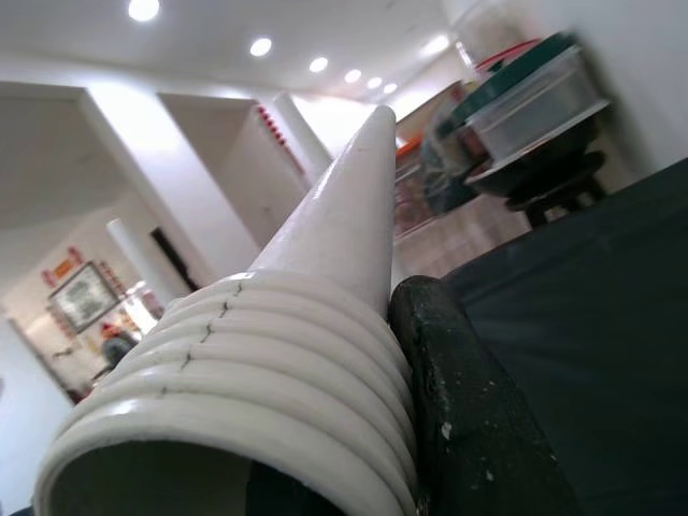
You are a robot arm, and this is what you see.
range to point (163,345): 2.8 in
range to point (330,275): 3.4 in
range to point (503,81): 40.0 in
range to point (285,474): 2.5 in
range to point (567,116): 38.8 in
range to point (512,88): 39.7 in
